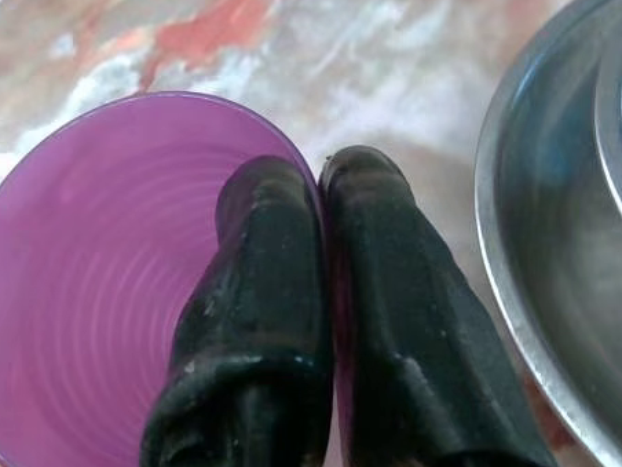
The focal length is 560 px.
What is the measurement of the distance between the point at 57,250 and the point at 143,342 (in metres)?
0.030

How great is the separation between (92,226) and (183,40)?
17.1 centimetres

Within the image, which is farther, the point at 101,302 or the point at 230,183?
the point at 101,302

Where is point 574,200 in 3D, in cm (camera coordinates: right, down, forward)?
(7.4, -0.9, 15.8)

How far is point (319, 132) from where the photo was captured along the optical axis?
21.4cm

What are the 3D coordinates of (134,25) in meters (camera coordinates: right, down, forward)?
(-0.094, -0.111, 0.291)

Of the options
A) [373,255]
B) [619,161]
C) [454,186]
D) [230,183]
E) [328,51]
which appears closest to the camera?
[373,255]

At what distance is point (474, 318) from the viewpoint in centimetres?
6.5

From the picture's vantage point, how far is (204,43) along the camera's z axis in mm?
265

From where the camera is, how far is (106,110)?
114 millimetres

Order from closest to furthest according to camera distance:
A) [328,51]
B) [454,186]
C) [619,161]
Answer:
[619,161] < [454,186] < [328,51]

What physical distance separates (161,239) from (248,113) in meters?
0.039

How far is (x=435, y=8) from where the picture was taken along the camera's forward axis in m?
0.231

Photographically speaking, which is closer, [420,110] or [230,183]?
[230,183]

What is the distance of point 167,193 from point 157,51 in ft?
0.555

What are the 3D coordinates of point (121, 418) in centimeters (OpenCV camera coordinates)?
(-4.2, 4.1, 12.2)

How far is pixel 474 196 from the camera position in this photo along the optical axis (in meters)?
0.173

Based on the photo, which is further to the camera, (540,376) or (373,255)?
(540,376)

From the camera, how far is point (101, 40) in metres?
0.294

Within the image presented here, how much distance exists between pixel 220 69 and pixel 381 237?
0.663 ft

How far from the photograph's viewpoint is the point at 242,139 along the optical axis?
12.3cm

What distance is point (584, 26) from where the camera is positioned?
19.3cm

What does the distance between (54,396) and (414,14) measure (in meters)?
0.197
